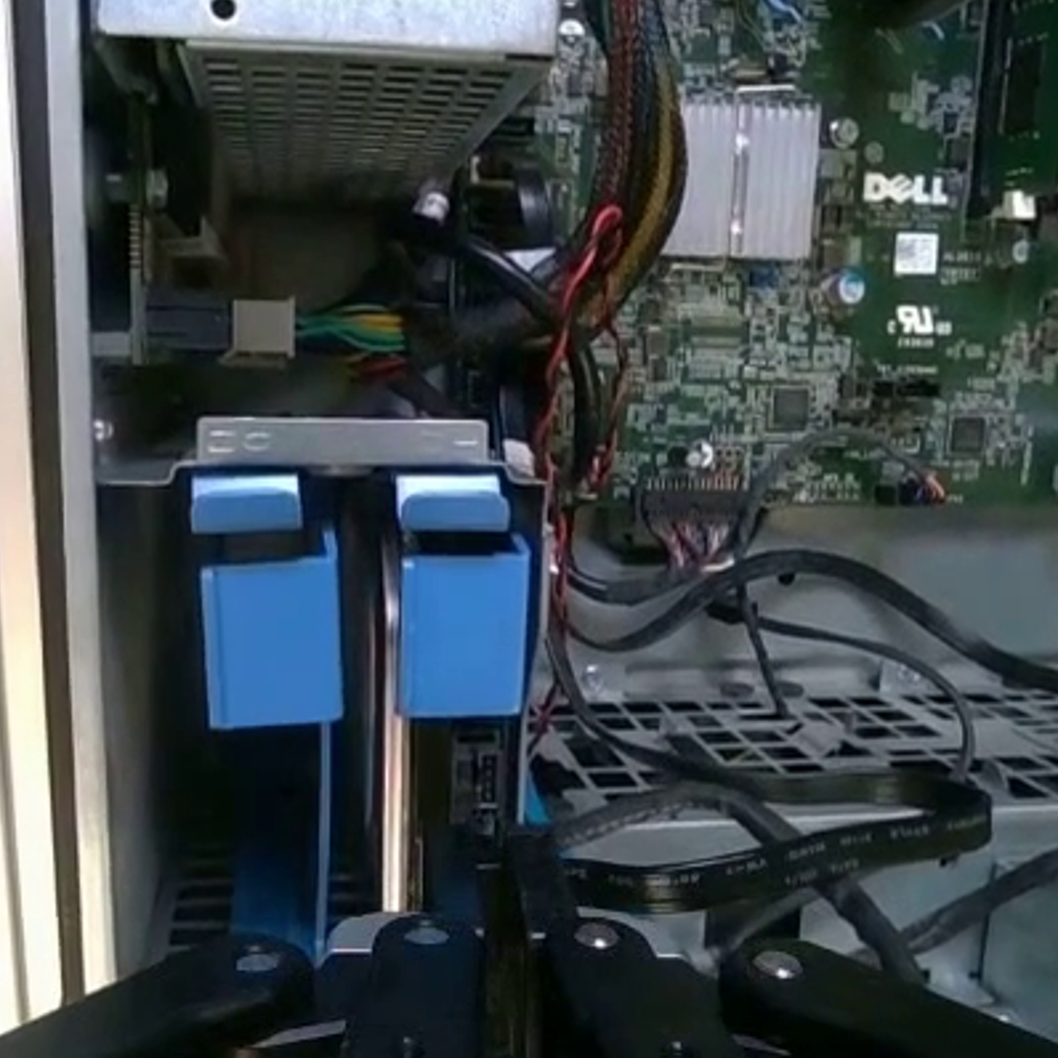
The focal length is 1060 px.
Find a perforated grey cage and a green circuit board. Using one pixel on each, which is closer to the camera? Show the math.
Perforated grey cage: pixel (360, 41), depth: about 14.1 cm
Green circuit board: pixel (1008, 349), depth: about 31.4 cm
Comparison: 14.1 < 31.4
Closer to the camera: perforated grey cage
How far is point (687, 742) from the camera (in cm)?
28.0
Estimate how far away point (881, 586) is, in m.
0.329
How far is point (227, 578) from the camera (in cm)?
15.9
